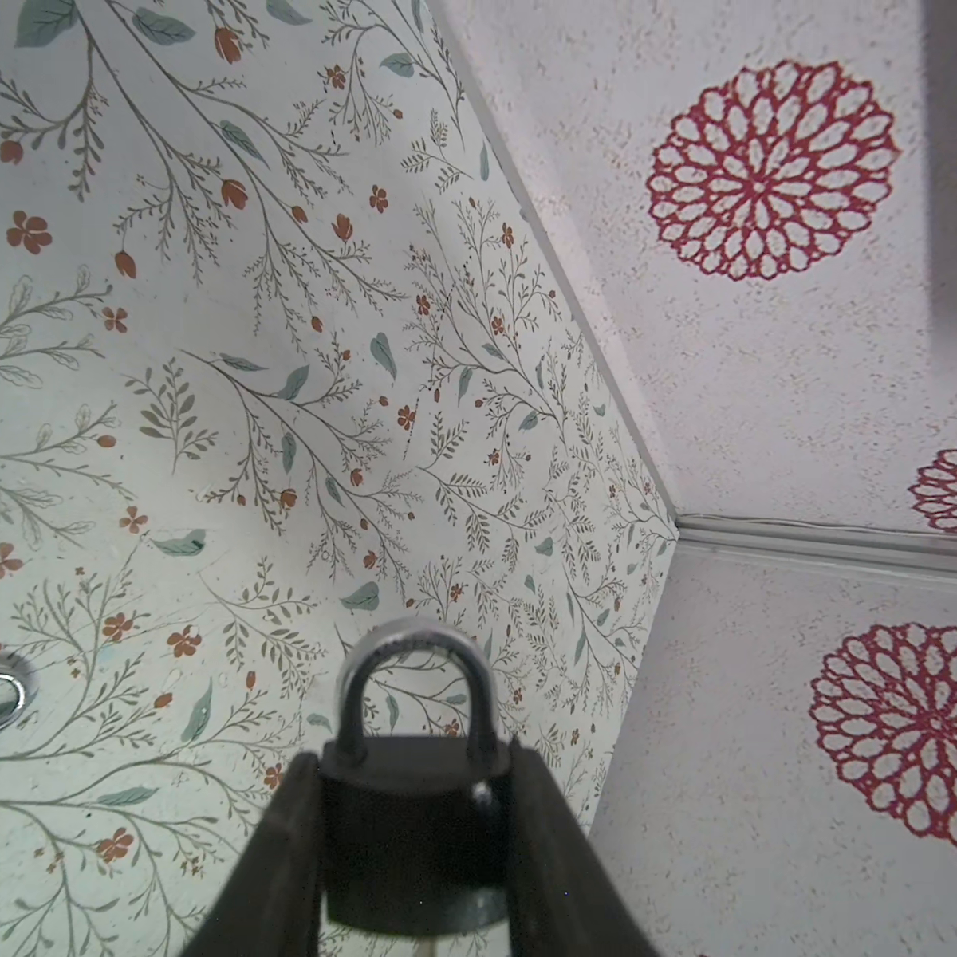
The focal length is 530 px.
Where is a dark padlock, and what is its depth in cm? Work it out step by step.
Position in the image: (414, 792)
Opposite edges: (321, 777), (507, 777)
Size in pixels = 507 - 321 = 186 px
True size ≈ 2.9 cm
Distance = focal length · true size / size in pixels = 530 · 2.9 / 186 = 8.3 cm
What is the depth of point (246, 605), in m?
0.315
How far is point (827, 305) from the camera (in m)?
0.480
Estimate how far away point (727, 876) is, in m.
0.564
